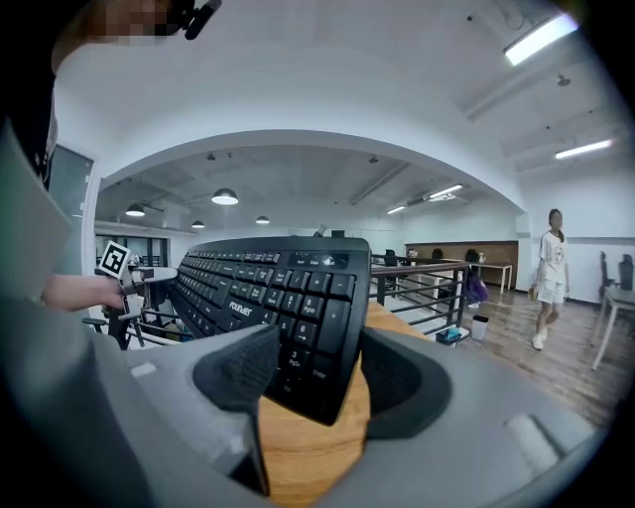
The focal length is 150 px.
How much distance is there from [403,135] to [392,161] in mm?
2829

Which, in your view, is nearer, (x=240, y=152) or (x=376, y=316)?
(x=376, y=316)

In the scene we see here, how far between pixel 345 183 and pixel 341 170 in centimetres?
89.0

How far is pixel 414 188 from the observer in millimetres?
4763

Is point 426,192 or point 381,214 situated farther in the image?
point 381,214

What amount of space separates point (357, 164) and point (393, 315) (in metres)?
4.210

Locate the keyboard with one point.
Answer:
(298, 317)

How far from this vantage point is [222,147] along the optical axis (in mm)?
1152

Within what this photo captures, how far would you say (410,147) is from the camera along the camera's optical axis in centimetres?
121.4

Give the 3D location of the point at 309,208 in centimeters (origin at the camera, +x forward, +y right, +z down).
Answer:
(694.3, -46.9, -212.6)

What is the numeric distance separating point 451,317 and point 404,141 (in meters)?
2.272

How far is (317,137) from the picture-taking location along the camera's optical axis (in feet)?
3.846

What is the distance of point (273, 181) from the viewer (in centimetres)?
470.7

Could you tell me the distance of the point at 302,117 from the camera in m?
1.078

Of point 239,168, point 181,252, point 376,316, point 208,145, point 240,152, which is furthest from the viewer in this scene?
point 181,252

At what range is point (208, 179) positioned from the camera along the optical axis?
3900 mm

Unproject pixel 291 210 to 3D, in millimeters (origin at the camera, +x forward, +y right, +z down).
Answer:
(6800, -1297, -1999)

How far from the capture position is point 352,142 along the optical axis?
1.225 m
